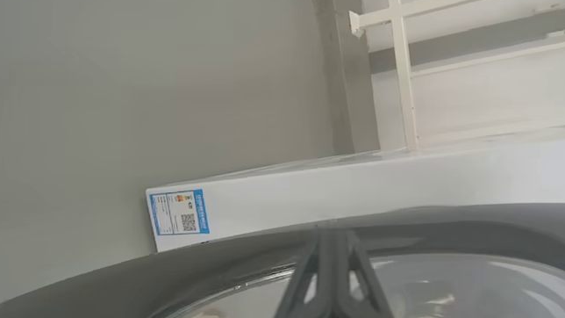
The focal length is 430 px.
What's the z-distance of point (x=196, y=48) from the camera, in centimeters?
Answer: It's about 76.4 cm away.
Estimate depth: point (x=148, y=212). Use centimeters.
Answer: Somewhere near 65.9 cm.
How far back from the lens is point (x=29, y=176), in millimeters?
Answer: About 536 mm from the camera.
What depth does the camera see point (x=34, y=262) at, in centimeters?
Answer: That's 52.8 cm.
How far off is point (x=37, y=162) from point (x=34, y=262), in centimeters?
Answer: ~11.7 cm
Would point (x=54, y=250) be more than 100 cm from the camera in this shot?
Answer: No
